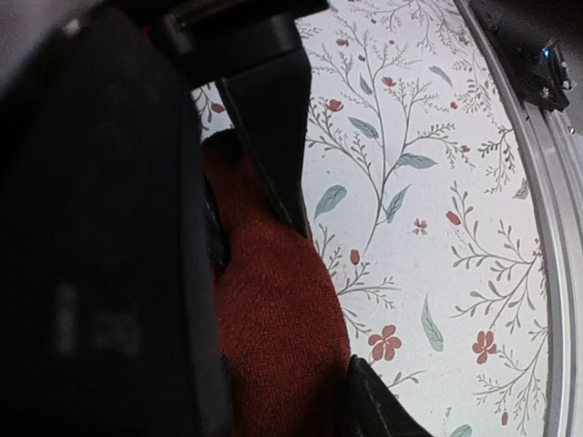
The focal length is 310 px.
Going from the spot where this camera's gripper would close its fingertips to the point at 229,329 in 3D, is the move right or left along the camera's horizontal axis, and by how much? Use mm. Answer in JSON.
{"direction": "left", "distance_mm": 18}

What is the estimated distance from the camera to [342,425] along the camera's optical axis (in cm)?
8.2

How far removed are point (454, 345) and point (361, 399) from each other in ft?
0.325

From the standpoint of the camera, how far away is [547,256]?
0.165 metres

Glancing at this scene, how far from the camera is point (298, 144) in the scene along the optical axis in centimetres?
8.8

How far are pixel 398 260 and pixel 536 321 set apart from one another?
109mm

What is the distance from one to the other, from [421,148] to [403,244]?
7.2cm

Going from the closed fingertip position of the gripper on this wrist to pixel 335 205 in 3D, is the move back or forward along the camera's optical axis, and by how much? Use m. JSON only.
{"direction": "forward", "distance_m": 0.079}

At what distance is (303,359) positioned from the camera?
0.278ft

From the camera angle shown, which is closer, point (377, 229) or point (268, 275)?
point (268, 275)

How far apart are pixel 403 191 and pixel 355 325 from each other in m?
0.084

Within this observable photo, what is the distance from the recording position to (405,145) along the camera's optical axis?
0.635ft

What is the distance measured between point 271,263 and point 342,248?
7.5 cm

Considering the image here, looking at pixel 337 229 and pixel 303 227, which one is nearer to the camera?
pixel 303 227

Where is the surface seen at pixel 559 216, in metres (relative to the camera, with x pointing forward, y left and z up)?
(0.178, -0.211, -0.002)

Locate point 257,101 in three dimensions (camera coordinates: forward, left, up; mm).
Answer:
(73, 8, 28)

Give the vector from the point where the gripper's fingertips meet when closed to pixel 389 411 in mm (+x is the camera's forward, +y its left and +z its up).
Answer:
(-33, -23, 5)

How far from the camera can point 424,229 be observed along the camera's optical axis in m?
0.169

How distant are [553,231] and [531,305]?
65mm

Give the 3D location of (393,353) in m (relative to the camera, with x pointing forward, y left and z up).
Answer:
(0.140, -0.053, -0.070)

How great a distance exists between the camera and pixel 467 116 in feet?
0.691

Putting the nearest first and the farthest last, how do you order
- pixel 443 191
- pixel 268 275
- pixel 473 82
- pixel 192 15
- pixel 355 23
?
1. pixel 192 15
2. pixel 268 275
3. pixel 443 191
4. pixel 473 82
5. pixel 355 23

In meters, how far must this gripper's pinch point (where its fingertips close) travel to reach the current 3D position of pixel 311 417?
0.018

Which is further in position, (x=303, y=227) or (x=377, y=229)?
(x=377, y=229)

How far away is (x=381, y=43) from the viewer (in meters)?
0.242

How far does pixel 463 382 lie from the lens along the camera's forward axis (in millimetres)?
133

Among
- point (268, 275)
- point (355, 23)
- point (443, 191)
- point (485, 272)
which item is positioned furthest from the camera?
point (355, 23)
